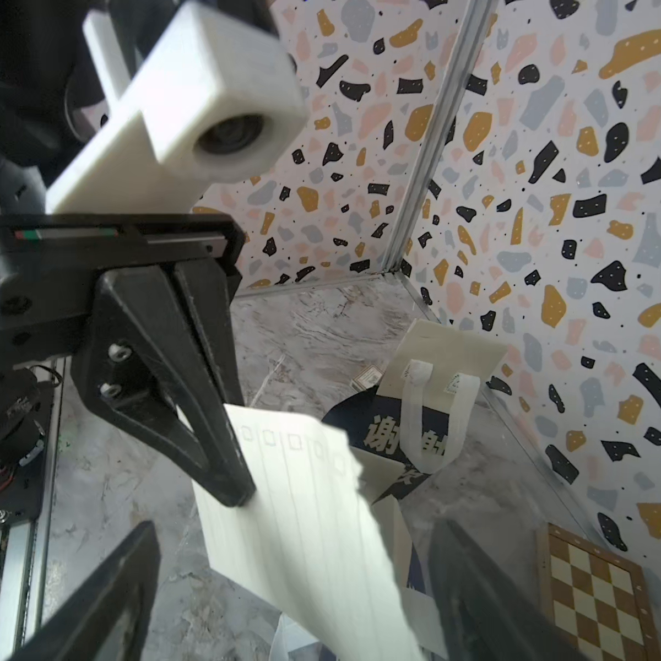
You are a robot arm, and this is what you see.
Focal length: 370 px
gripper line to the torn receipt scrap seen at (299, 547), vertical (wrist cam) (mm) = down 20
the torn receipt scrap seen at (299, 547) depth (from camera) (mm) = 114
